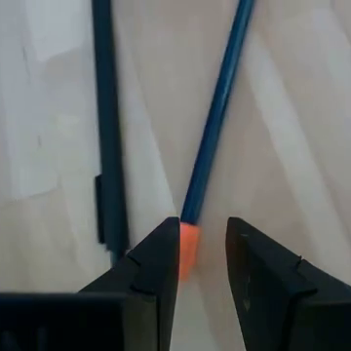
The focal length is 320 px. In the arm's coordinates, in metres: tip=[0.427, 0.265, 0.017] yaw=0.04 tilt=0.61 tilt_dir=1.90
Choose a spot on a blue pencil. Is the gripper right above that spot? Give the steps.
Blue pencil: at (215, 107)
Spot straight below the gripper: (210, 236)
Offset right in the picture ≈ 0.004 m
Offset up in the picture ≈ 0.055 m
Picture right, in the arm's axes = (cos(yaw), sin(yaw)) = (cos(0.04), sin(0.04)) = (0.999, 0.040)
Picture up, in the arm's axes = (-sin(yaw), cos(yaw)) = (-0.040, 0.999)
Move = offset right · picture right + offset up · picture up = 0.004 · (0.999, 0.040) + 0.055 · (-0.040, 0.999) = (0.002, 0.055) m
Target = tip + move = (0.427, 0.265) + (0.002, 0.055) = (0.429, 0.320) m
Length of the move = √(0.002² + 0.055²) = 0.055 m
Lined up (within 0.02 m)? 0.055 ≥ 0.02, so no
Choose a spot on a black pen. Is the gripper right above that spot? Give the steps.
Black pen: at (109, 146)
Spot straight below the gripper: (210, 236)
Offset right in the picture ≈ -0.043 m
Offset up in the picture ≈ 0.039 m
Picture right, in the arm's axes = (cos(yaw), sin(yaw)) = (cos(0.04), sin(0.04)) = (0.999, 0.040)
Picture up, in the arm's axes = (-sin(yaw), cos(yaw)) = (-0.040, 0.999)
Move = offset right · picture right + offset up · picture up = -0.043 · (0.999, 0.040) + 0.039 · (-0.040, 0.999) = (-0.045, 0.037) m
Target = tip + move = (0.427, 0.265) + (-0.045, 0.037) = (0.382, 0.302) m
Length of the move = √((-0.045)² + 0.037²) = 0.058 m
Lined up (within 0.02 m)? 0.058 ≥ 0.02, so no
